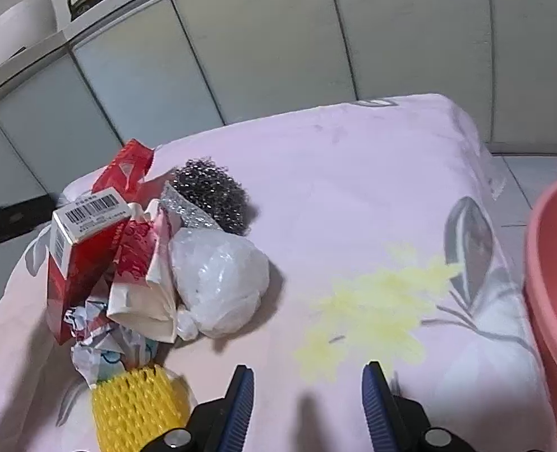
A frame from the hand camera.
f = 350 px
Length of the straight line joining the point at (125, 139) and the point at (116, 252)? In metres, please. Just the number. 1.052
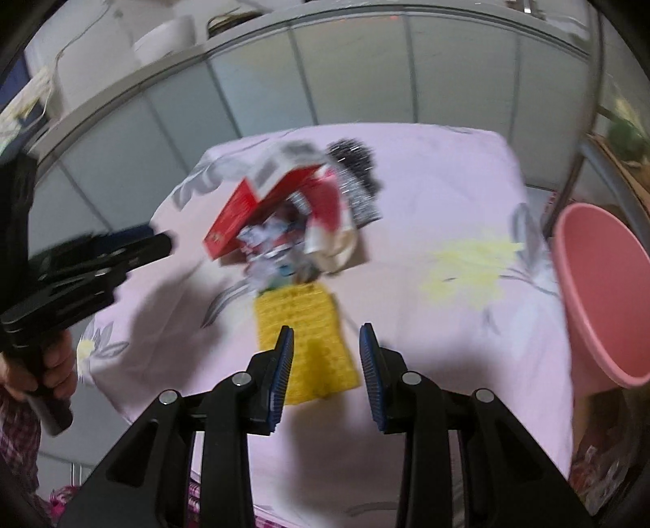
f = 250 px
Length of the straight line joining the point at (124, 362) and the point at (404, 266)? In metres, please. Just the number. 0.302
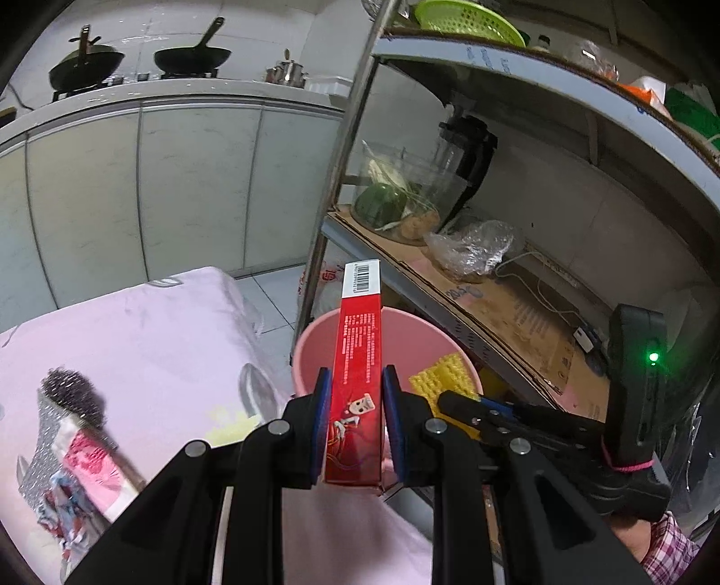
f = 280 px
Length of the straight line joining the point at (119, 303) and the point at (496, 231)? In metres, please. Just the number. 0.564
